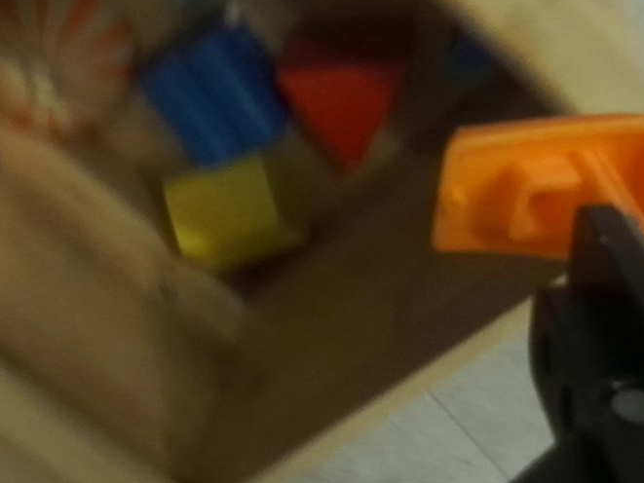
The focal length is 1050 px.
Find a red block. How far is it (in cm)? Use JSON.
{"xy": [344, 87], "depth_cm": 32.4}
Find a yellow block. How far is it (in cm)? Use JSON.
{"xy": [230, 215], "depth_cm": 36.8}
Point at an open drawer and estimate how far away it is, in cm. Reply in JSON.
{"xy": [294, 411], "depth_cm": 30.7}
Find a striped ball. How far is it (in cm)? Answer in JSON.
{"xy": [49, 55], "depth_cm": 34.4}
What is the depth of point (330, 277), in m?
0.360
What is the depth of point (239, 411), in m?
0.336
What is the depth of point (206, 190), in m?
0.371
